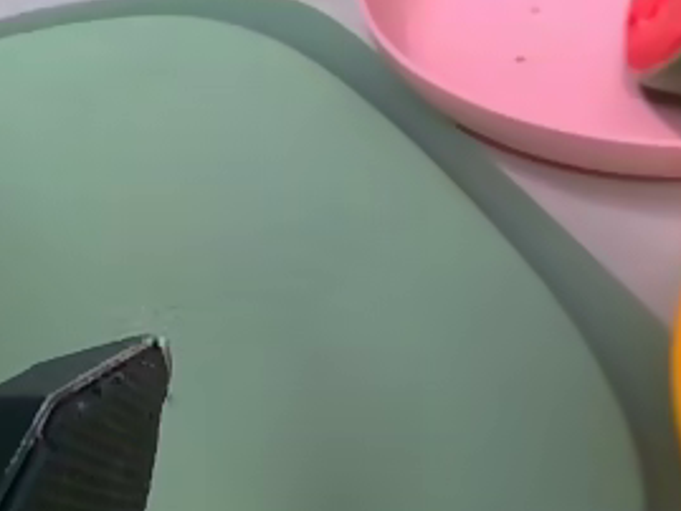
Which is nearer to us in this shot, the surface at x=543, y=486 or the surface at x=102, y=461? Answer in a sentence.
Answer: Of the surface at x=102, y=461 and the surface at x=543, y=486, the one nearer the lens is the surface at x=102, y=461.
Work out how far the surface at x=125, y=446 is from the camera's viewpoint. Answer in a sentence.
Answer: The surface at x=125, y=446 appears at a camera distance of 8.9 cm.
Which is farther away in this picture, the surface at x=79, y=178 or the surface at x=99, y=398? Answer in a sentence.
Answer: Of the surface at x=79, y=178 and the surface at x=99, y=398, the one sitting further away is the surface at x=79, y=178.
